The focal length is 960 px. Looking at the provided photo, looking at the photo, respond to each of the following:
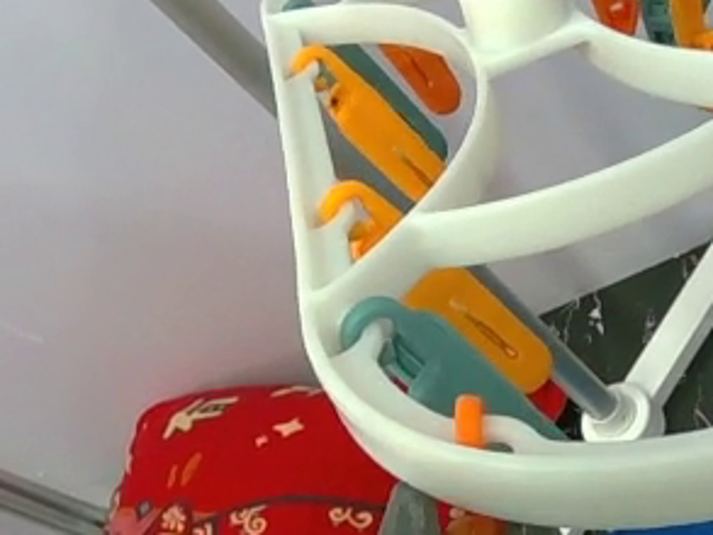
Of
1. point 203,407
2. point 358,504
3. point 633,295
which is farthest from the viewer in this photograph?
point 203,407

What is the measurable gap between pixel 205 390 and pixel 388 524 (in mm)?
793

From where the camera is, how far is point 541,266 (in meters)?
0.771

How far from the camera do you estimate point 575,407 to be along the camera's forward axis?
716mm

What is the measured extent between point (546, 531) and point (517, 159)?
22.60 inches

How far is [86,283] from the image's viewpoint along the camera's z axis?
0.788 metres

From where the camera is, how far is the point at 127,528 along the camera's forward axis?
0.745 metres

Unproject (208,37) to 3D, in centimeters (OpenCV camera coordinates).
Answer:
(-6.1, -9.6, 43.3)

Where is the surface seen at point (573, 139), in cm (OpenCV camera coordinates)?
(15.0, -8.8, 66.1)

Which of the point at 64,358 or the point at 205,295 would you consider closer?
the point at 205,295

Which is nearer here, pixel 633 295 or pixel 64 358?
pixel 633 295

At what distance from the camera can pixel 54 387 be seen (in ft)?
2.961

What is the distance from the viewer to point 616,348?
29.02 inches

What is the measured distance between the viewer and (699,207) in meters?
0.711

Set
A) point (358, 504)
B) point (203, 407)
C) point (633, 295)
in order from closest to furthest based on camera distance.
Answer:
point (358, 504) → point (633, 295) → point (203, 407)

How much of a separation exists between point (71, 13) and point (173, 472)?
1.122ft

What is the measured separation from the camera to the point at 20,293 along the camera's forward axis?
31.50 inches

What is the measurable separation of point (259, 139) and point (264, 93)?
21.5cm

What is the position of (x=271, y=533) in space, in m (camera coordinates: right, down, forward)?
(-0.060, 0.186, 0.662)

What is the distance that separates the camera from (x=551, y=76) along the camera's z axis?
0.623m

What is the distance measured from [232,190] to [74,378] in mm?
291

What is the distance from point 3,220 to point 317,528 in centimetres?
31.8
